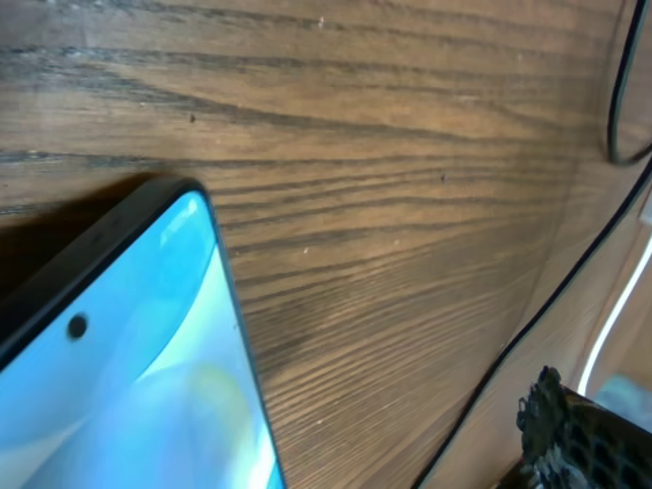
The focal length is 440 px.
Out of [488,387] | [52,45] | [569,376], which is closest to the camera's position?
[52,45]

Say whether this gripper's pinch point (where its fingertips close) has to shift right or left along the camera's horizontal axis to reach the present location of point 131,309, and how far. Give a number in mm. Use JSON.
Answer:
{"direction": "left", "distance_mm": 30}

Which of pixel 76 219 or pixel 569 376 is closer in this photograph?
pixel 76 219

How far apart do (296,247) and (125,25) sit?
6.5 centimetres

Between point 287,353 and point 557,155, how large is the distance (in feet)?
0.540

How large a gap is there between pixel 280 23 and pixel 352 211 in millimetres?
55

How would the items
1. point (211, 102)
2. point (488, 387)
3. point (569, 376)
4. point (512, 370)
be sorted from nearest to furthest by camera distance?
point (211, 102), point (488, 387), point (512, 370), point (569, 376)

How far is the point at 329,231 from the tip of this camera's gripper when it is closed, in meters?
0.048

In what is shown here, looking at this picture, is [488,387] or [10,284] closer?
[10,284]

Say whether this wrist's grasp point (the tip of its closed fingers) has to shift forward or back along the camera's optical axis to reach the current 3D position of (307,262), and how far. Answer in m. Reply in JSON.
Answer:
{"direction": "forward", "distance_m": 0.029}

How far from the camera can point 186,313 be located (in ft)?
0.270

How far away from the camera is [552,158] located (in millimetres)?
210

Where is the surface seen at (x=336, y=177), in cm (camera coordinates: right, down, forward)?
(0.3, -1.8, 11.8)

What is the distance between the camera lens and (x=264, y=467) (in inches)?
4.88

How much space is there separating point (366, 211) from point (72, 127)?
81 millimetres

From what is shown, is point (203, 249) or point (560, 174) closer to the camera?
point (203, 249)

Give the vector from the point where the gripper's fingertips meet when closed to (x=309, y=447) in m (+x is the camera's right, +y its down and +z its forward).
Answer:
(-0.005, 0.043, 0.070)

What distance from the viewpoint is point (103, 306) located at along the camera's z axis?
0.067 meters

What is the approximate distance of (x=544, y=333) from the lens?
13.14 inches

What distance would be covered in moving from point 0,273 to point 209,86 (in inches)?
1.95

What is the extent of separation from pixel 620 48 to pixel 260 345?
8.67 inches

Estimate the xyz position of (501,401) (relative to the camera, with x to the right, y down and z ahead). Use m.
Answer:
(0.132, 0.118, 0.330)

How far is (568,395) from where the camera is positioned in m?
0.084

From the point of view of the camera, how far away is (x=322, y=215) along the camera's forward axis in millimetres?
120

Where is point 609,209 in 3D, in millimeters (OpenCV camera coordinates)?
(204, -25, 317)

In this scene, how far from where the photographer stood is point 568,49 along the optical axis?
0.582ft

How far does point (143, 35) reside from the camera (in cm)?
7.4
